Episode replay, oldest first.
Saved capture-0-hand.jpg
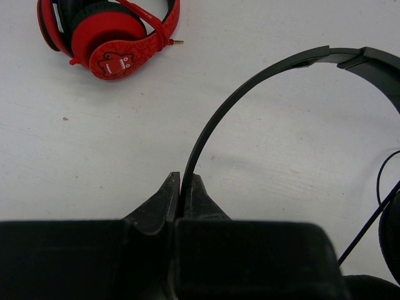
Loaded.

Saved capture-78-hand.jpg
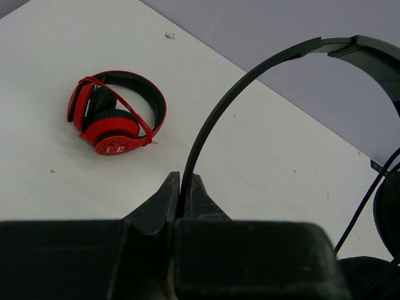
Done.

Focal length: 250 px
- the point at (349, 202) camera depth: 0.651 metres
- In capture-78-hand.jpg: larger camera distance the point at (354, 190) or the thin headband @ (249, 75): the point at (354, 190)
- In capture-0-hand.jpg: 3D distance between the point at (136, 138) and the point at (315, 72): 0.253 metres
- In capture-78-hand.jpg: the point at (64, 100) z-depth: 0.453 metres
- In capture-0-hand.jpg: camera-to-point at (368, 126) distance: 0.312 metres
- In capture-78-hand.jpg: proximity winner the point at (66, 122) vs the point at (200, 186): the point at (200, 186)
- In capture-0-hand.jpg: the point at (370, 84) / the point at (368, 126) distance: 0.058 metres
